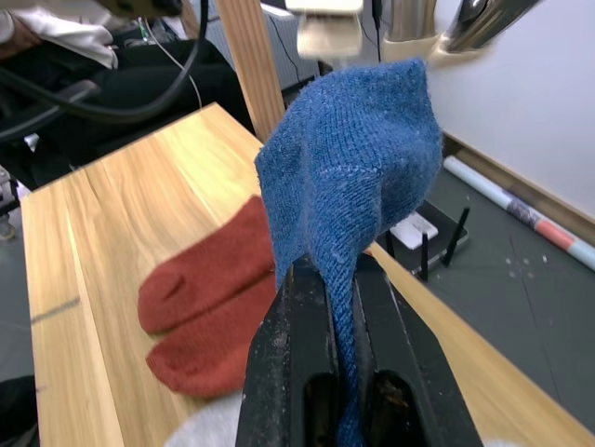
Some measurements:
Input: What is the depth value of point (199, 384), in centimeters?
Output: about 24 cm
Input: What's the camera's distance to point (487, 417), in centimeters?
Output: about 22 cm
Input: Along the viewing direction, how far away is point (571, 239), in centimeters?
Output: about 97 cm
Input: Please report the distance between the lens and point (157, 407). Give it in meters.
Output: about 0.25 m
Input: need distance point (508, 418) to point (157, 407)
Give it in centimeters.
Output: about 23 cm
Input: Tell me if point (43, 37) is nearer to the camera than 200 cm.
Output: yes
